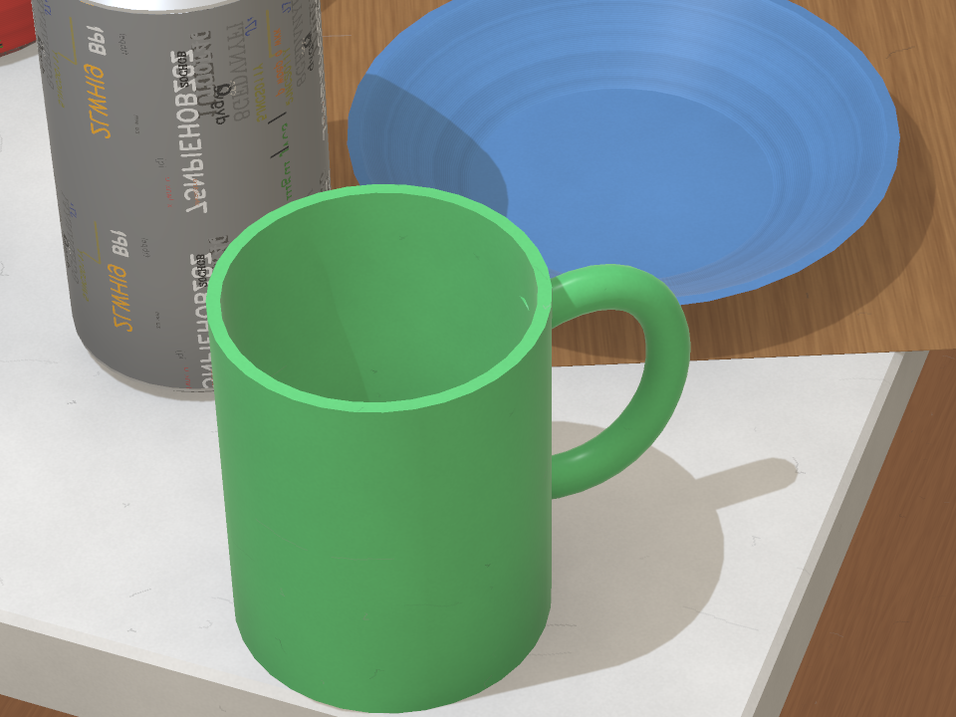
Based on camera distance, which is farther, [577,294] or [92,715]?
[92,715]

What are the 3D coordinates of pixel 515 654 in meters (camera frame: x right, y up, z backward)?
(0.008, -0.066, -0.731)

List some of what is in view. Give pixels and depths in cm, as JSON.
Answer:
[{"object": "plate", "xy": [638, 131], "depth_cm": 86.8}]

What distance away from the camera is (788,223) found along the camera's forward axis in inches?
32.77

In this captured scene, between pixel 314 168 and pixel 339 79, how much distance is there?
0.403ft

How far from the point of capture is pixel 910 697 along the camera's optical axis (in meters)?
1.81

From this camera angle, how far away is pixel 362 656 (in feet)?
2.34

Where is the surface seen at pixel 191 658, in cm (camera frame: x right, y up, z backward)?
(-6.4, -6.7, -73.7)

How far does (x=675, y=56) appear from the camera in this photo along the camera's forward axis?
0.88 m

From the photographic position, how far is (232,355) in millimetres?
676

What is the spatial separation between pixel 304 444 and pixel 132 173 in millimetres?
108

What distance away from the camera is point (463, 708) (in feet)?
2.38

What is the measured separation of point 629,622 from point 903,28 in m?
0.24

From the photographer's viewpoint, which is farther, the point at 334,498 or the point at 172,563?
the point at 172,563

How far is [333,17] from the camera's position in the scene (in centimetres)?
91.4

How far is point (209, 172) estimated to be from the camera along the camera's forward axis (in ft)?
2.46

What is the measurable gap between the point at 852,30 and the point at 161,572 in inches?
10.63

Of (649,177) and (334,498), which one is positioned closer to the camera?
(334,498)
